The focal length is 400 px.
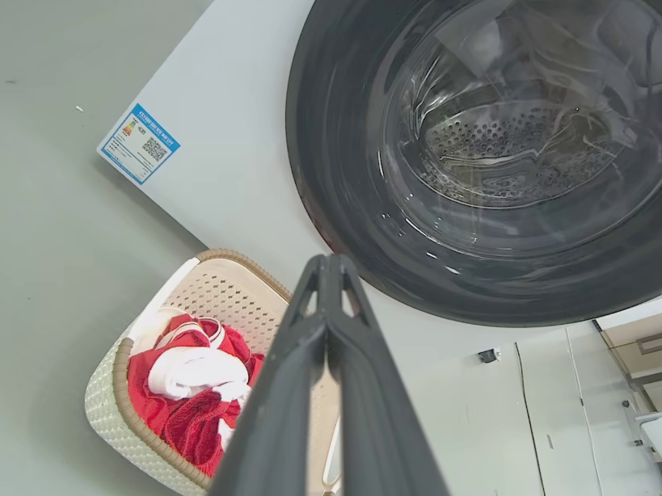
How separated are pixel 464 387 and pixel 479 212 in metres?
0.868

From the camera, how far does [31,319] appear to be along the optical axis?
0.421 meters

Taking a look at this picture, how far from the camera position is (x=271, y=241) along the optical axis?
569 mm

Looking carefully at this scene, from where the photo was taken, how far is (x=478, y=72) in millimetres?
410

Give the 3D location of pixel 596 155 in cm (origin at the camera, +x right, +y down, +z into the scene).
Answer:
(29.3, -10.2, 43.3)

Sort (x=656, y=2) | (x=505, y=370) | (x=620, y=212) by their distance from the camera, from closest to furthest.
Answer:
(x=656, y=2) < (x=620, y=212) < (x=505, y=370)

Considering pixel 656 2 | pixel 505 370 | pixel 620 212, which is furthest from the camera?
pixel 505 370

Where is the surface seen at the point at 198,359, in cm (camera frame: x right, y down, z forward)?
(-15.5, 13.1, 45.5)

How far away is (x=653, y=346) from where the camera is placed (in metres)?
3.322

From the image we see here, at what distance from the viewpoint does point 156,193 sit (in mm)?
561

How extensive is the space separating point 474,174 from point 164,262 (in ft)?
1.470

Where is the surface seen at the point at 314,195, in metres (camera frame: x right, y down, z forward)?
(-0.018, -0.061, 0.459)

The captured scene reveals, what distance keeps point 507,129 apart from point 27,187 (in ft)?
1.904

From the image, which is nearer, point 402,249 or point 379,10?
point 379,10

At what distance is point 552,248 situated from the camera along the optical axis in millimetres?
486

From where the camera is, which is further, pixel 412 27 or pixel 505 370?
pixel 505 370

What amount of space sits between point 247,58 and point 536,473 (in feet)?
5.241

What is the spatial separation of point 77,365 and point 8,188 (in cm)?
23.0

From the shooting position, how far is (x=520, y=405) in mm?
1476

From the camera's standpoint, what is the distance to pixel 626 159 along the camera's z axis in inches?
16.52

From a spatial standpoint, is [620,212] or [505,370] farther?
[505,370]

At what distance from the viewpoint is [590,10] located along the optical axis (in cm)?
33.6

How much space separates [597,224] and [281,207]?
0.384 meters
